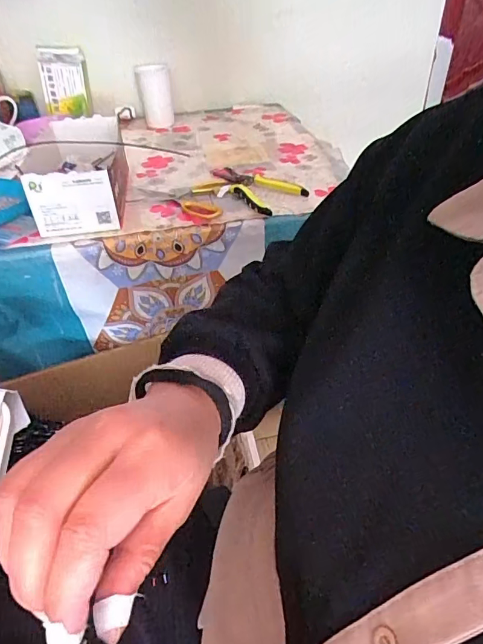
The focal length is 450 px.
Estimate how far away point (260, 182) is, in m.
0.757
